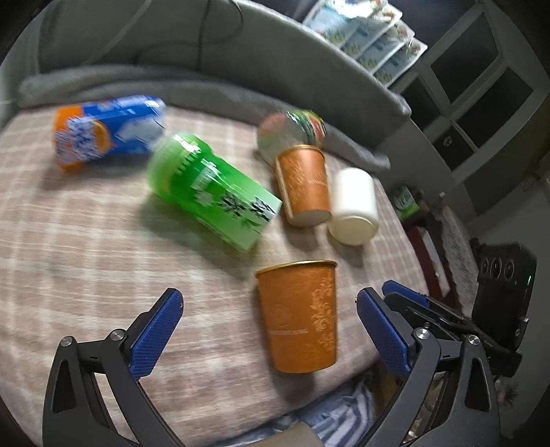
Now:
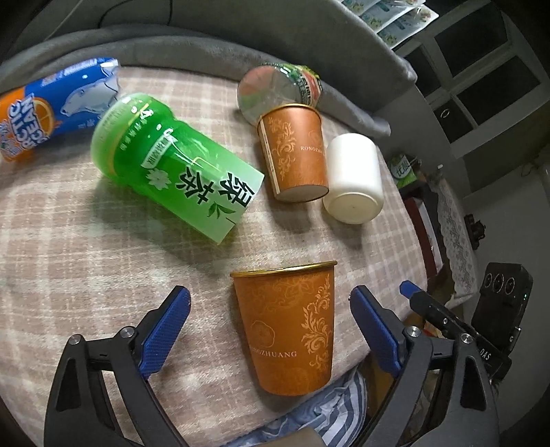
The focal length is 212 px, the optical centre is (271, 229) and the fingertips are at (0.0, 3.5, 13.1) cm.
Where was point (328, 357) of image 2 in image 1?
[333, 339]
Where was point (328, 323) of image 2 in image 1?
[332, 307]
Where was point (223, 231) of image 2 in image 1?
[251, 240]
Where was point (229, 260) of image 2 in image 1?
[252, 267]
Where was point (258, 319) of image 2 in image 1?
[277, 303]
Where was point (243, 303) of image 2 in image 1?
[265, 293]
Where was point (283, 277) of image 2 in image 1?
[296, 269]
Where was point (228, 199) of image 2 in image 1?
[256, 215]
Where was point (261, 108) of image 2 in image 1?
[276, 149]
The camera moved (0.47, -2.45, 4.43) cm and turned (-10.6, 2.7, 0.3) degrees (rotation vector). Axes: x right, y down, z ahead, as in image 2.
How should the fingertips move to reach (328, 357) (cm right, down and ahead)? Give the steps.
Match in image 1: (333, 339)
Lens distortion: too large to triangulate
Depth ≈ 11.4 cm
Right of the camera ≈ 3.6 cm
Down from the camera ≈ 8.2 cm
Offset = (right, down, depth) - fingertips = (3.6, 8.2, 11.4) - (0.0, 3.5, 13.1) = (3.6, 4.7, -1.7) cm
Would the fingertips close on that exact spot? no
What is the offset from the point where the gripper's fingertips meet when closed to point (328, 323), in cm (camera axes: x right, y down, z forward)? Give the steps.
Match in image 1: (332, 307)
Lens distortion: noticeable, but triangulation still works here
With the camera's turn undone = (332, 307) rotated by (10.6, -2.7, -0.3) degrees = (319, 264)
Disparity in y = 264 - 323 = -59 px
Pixels from centre = 264 - 229 = 35 px
Depth = (focal length × move down - pixels from centre × move ahead) / disparity = (212 × (-2.45) - 35 × 4.43) / (-59) = (-519.4 - 155.05) / (-59) = -674.45 / (-59) = 11.4 cm
Right of the camera ≈ 3.4 cm
Down from the camera ≈ 5.6 cm
Offset = (right, down, depth) - fingertips = (3.4, 5.6, 11.4) - (0.0, 3.5, 13.1) = (3.4, 2.1, -1.7) cm
Would the fingertips close on that exact spot? maybe
